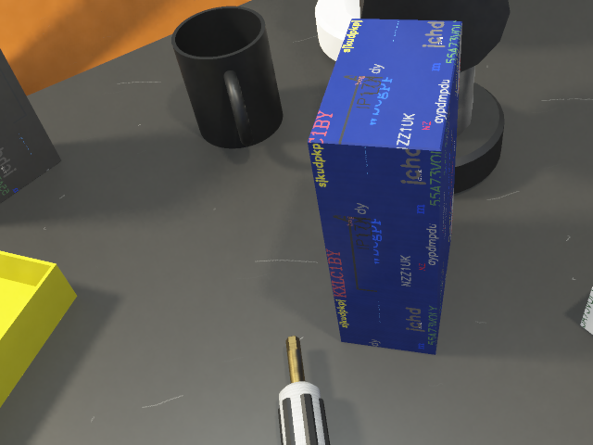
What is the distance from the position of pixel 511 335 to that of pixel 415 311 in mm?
75

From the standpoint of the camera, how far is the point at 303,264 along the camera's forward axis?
1.513 feet

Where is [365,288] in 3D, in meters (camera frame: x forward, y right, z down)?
(0.365, 0.038, 0.037)

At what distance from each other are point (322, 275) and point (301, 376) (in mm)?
87

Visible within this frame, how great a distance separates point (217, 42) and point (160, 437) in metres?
0.322

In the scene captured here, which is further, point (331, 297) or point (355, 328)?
point (331, 297)

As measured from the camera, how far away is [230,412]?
0.395 meters

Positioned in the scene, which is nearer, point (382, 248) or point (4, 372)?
point (382, 248)

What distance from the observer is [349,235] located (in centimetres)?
33.4

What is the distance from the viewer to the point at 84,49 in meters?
2.311

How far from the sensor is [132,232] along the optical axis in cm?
50.5

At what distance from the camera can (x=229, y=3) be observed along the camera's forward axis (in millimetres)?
2392

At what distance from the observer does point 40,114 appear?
0.624 metres

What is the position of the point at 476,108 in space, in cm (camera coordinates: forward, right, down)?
(49.2, 13.5, -8.5)

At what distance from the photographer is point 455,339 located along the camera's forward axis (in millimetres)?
405

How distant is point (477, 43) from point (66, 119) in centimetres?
38.6

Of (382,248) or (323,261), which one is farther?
(323,261)
